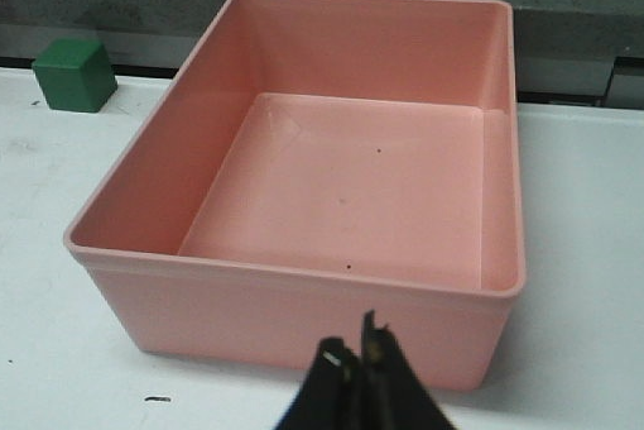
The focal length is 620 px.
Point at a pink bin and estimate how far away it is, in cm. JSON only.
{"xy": [318, 176], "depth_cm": 51.2}
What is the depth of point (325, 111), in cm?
58.2
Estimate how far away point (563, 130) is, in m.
0.555
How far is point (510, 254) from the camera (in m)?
0.325
